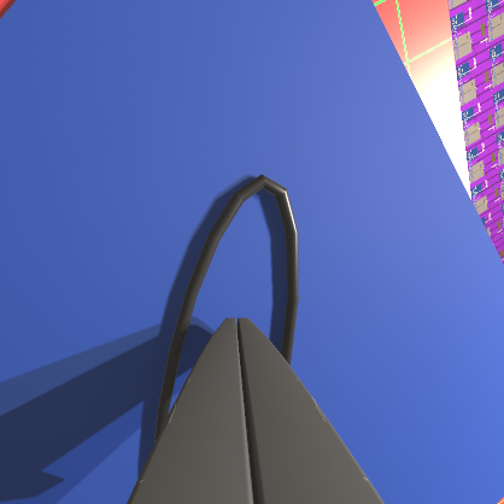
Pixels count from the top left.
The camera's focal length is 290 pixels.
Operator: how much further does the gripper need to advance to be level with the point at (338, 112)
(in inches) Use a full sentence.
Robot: For the fingertips to be even with the point at (338, 112), the arm must advance 2in.
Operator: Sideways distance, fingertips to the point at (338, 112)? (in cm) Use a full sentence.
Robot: For the fingers to line up with the point at (338, 112), the hand should shift 3cm to the right.
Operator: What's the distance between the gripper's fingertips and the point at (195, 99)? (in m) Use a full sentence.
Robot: Distance from the claw tips to the point at (195, 99) is estimated at 0.07m.
